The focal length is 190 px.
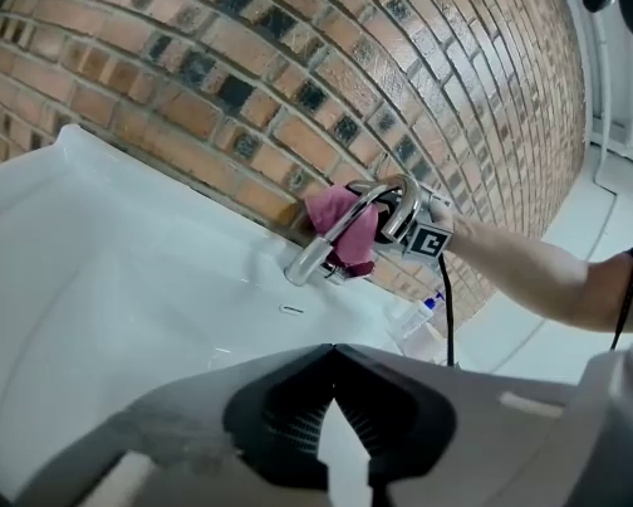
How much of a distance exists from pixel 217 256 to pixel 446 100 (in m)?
0.530

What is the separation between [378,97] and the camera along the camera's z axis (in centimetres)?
25.9

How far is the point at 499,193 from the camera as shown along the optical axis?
18.03 inches

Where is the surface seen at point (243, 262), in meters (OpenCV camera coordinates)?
(-0.125, 0.015, 0.312)

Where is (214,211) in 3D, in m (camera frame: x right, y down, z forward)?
(-0.177, -0.070, 0.302)

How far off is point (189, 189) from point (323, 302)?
332mm

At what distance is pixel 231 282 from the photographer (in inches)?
11.16

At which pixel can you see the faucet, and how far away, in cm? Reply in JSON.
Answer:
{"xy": [328, 242], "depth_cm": 32.3}

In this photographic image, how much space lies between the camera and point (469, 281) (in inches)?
28.30

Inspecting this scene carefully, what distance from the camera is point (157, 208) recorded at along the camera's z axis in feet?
0.800

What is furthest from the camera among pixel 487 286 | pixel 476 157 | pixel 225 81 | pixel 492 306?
pixel 492 306

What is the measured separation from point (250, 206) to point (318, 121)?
18.9 centimetres

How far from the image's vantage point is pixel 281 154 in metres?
0.289

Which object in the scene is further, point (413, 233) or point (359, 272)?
point (359, 272)

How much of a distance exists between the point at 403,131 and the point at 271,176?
0.264m

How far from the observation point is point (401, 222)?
18.2 centimetres

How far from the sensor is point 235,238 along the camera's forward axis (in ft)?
1.061

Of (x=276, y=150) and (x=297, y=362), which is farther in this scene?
(x=276, y=150)
